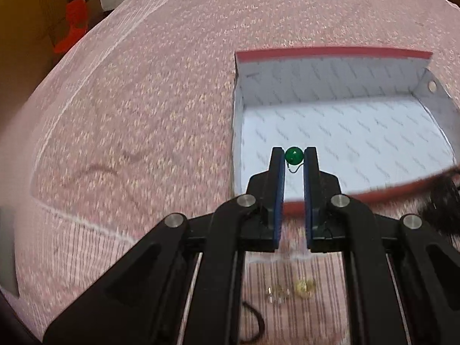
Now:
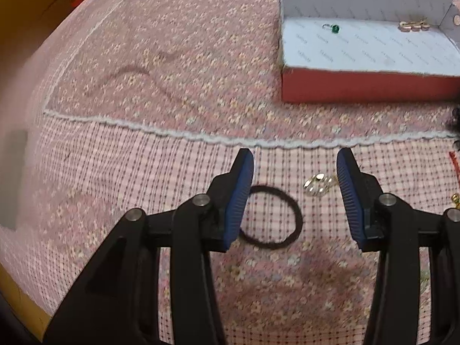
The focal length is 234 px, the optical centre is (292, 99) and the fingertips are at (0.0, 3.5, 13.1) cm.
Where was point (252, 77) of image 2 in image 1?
[211, 189]
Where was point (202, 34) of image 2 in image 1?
[162, 133]
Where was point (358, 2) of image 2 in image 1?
[322, 83]
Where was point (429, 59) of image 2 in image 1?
[399, 142]
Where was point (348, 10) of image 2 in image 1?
[311, 93]
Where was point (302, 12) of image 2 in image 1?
[262, 100]
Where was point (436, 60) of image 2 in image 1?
[407, 141]
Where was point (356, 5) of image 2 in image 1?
[319, 87]
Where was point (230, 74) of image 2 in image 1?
[190, 184]
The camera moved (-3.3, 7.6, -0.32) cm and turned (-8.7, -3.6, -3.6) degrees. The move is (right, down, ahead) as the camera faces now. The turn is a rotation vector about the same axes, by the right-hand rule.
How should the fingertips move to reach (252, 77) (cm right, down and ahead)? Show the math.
Same point in image 1: (211, 189)
Lens distortion: too large to triangulate
Depth ≈ 24.1 cm
Right of the camera = (x - centre x) × depth / focal length = (252 - 292) × 24.1 / 234 = -4.1 cm
Down from the camera = (y - centre y) × depth / focal length = (77 - 99) × 24.1 / 234 = -2.3 cm
From the fingertips = (right, down, depth) - fingertips = (-4.1, -2.3, 24.1) - (0.0, 3.5, 13.1) = (-4.1, -5.8, 11.0) cm
Between the fingers? no
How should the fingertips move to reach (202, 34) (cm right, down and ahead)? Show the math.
Same point in image 1: (162, 133)
Lens distortion: too large to triangulate
Depth ≈ 28.5 cm
Right of the camera ≈ -11.9 cm
Down from the camera ≈ -8.7 cm
From the fingertips = (right, down, depth) - fingertips = (-11.9, -8.7, 28.5) - (0.0, 3.5, 13.1) = (-11.9, -12.2, 15.4) cm
Between the fingers? no
